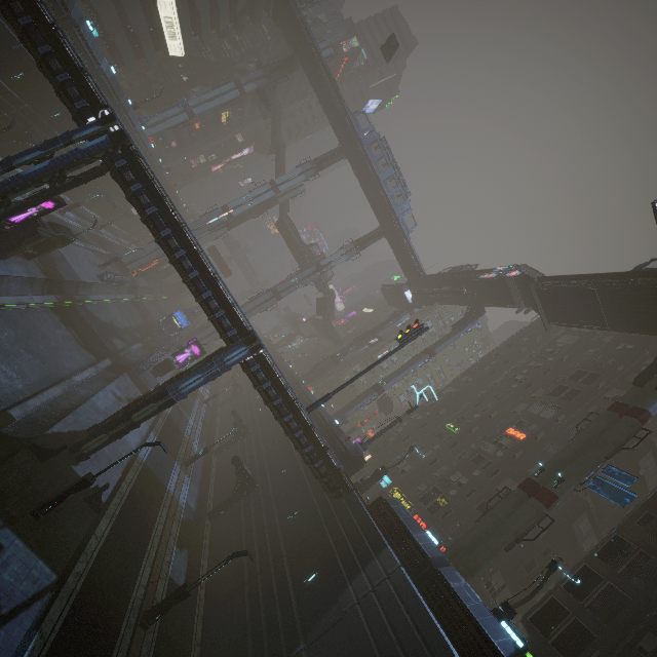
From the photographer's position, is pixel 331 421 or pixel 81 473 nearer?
pixel 81 473

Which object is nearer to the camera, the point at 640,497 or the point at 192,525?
the point at 192,525

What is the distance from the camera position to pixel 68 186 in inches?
750

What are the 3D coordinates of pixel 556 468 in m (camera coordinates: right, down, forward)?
(15.28, 9.37, 21.97)

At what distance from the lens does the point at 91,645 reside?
43.3 feet

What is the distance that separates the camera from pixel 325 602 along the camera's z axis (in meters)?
17.4

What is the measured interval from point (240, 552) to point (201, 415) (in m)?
30.6

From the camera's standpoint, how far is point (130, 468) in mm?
22672

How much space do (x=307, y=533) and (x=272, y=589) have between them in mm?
3737

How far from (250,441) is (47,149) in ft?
106

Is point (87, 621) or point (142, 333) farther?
point (142, 333)

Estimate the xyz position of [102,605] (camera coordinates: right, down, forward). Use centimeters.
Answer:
(-1009, 1233, 1464)

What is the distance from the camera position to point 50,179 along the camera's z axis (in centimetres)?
1758

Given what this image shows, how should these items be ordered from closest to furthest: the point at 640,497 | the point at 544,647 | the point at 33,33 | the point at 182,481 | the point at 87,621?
the point at 87,621
the point at 33,33
the point at 544,647
the point at 182,481
the point at 640,497

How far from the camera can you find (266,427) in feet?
135

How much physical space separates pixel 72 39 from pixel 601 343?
6180cm

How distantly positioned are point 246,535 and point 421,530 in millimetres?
13504

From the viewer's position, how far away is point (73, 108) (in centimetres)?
1673

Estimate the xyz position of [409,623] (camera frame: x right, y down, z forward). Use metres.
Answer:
(3.54, 12.98, 14.45)

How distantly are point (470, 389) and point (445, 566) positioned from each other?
30448mm

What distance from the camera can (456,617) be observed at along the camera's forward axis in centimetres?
1443

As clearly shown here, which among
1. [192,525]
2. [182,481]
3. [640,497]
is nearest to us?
[192,525]

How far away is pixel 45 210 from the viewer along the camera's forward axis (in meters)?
22.0
